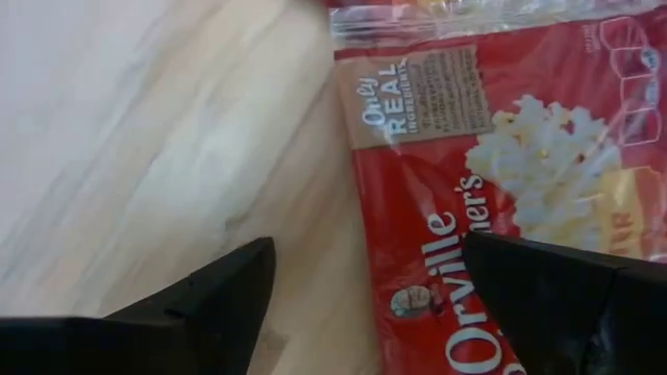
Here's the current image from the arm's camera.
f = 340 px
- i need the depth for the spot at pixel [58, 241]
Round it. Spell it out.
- Eleven centimetres.
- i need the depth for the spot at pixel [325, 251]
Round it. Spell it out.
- Twelve centimetres.
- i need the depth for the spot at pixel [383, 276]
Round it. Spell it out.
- Eleven centimetres.
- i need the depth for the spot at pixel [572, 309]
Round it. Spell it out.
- Six centimetres.
